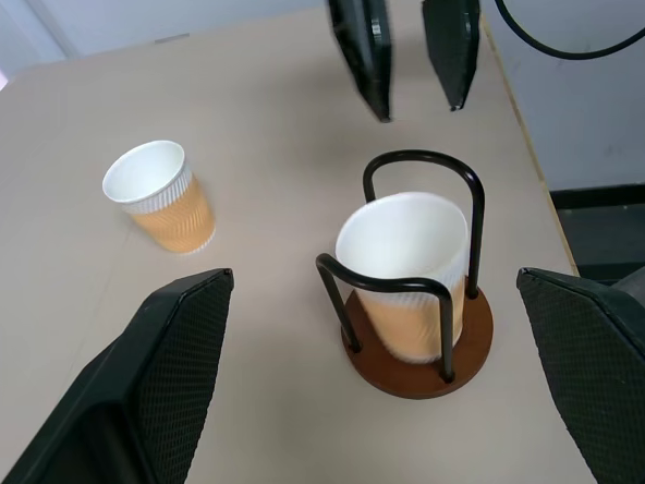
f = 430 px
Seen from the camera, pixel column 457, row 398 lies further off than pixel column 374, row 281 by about 0.073m.
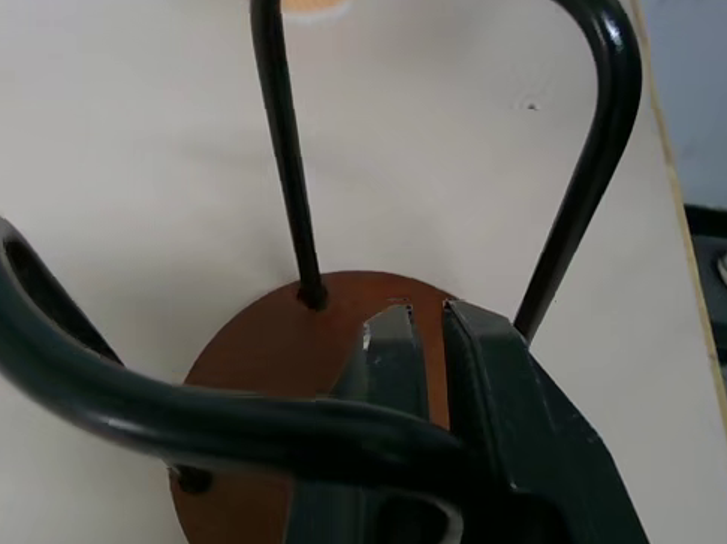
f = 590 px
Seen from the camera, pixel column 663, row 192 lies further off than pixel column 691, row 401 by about 0.047m.
